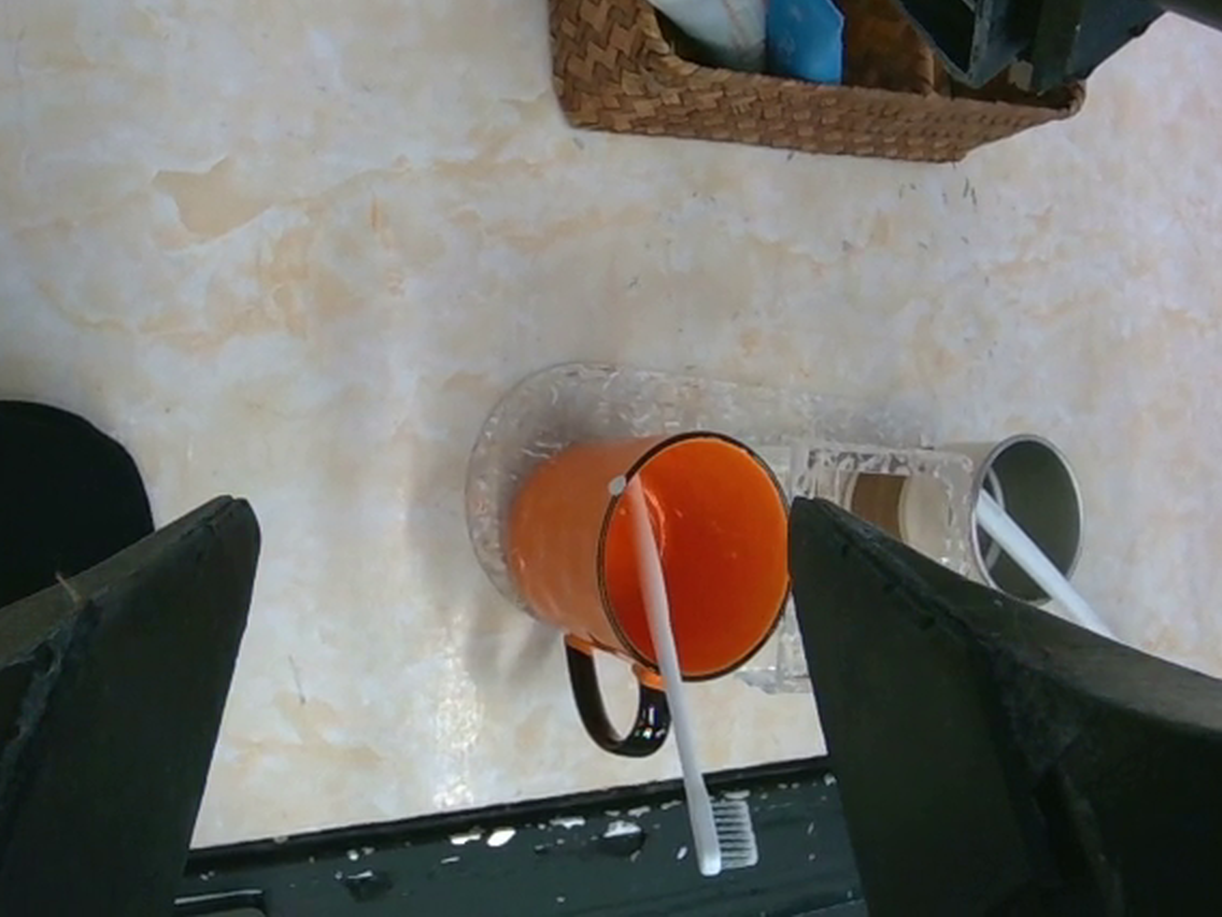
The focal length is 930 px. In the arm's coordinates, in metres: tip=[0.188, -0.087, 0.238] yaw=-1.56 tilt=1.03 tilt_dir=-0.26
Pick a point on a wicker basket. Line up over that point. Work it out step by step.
Wicker basket: at (893, 115)
Where the gripper would land: (270, 505)
Offset right in the image ≈ 0.265 m
Offset up in the image ≈ 0.180 m
Image right, in the arm's axes = (cos(yaw), sin(yaw)) = (cos(-1.56), sin(-1.56)) = (0.011, -1.000)
Image up, in the arm's axes = (-sin(yaw), cos(yaw)) = (1.000, 0.011)
Move = offset right * image right + offset up * image up = 0.265 * (0.011, -1.000) + 0.180 * (1.000, 0.011) = (0.183, -0.263) m
New position = tip + move = (0.188, -0.087) + (0.183, -0.263) = (0.371, -0.350) m
Distance to move = sqrt(0.183^2 + (-0.263)^2) = 0.320 m
Lined up before moving (within 0.02 m)? 0.320 >= 0.02, so no
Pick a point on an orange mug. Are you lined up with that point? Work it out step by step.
Orange mug: at (708, 481)
Where the gripper would land: (270, 505)
Offset right in the image ≈ 0.159 m
Offset up in the image ≈ 0.011 m
Image right, in the arm's axes = (cos(yaw), sin(yaw)) = (cos(-1.56), sin(-1.56)) = (0.011, -1.000)
Image up, in the arm's axes = (-sin(yaw), cos(yaw)) = (1.000, 0.011)
Move = offset right * image right + offset up * image up = 0.159 * (0.011, -1.000) + 0.011 * (1.000, 0.011) = (0.013, -0.159) m
New position = tip + move = (0.188, -0.087) + (0.013, -0.159) = (0.201, -0.246) m
Distance to move = sqrt(0.013^2 + (-0.159)^2) = 0.160 m
Lined up (within 0.02 m)? 0.160 >= 0.02, so no
